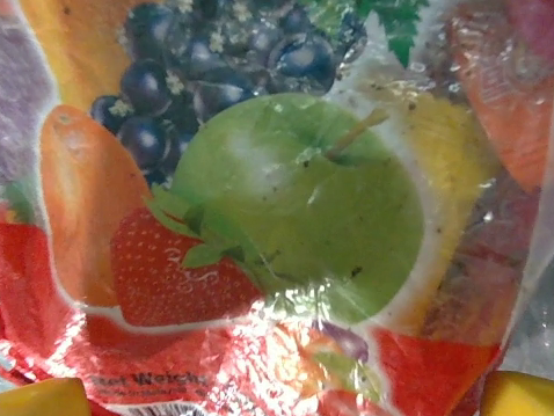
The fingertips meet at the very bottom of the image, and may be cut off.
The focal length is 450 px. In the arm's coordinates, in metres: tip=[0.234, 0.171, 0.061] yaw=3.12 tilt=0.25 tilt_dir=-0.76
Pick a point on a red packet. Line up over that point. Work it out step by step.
Red packet: pixel (257, 213)
Where the gripper would land: (286, 396)
Gap right in the image ≈ 0.000 m
Gap up in the image ≈ 0.044 m
Image right, in the arm's axes = (cos(yaw), sin(yaw)) = (cos(3.12), sin(3.12)) = (-1.000, 0.022)
Image up, in the arm's axes = (-sin(yaw), cos(yaw)) = (-0.022, -1.000)
Move = gap right × image right + gap up × image up = 0.000 × (-1.000, 0.022) + 0.044 × (-0.022, -1.000) = (-0.001, -0.044) m
Target = tip + move = (0.234, 0.171) + (-0.001, -0.044) = (0.233, 0.127) m
Distance to move = √((-0.001)² + (-0.044)²) = 0.044 m
Already lined up (within 0.02 m)? 0.044 ≥ 0.02, so no
